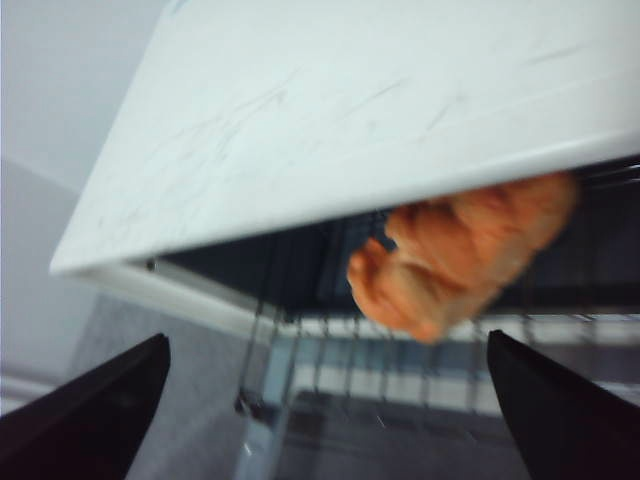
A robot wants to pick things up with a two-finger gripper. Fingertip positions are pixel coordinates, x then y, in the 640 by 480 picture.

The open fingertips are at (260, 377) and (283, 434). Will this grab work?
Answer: Yes

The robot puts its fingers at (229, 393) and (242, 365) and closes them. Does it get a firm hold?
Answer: No

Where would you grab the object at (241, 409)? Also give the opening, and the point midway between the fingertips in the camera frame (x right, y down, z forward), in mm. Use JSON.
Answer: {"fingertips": [[260, 432], [275, 388]], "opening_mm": 34, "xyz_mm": [-47, 135, 356]}

